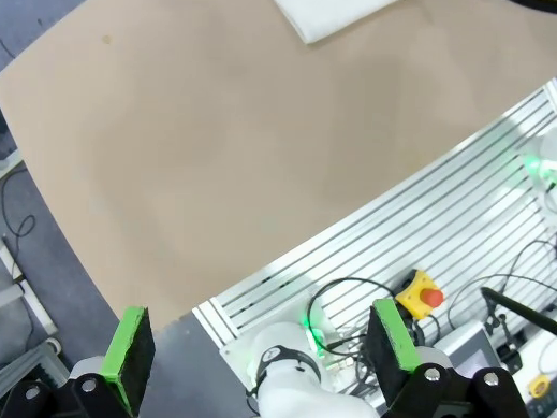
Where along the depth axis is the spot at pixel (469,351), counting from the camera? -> 78.4 centimetres
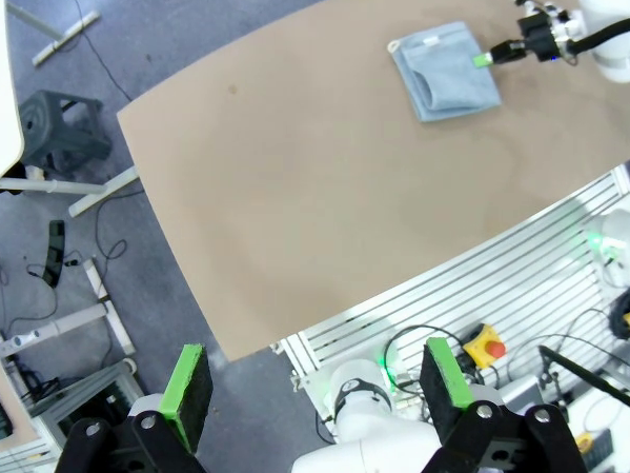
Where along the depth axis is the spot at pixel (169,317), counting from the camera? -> 171.1 centimetres
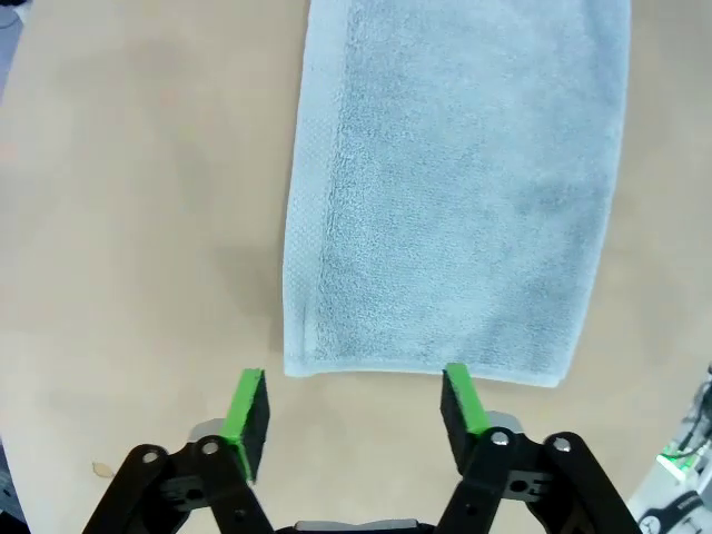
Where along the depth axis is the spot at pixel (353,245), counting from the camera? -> 20.4 centimetres
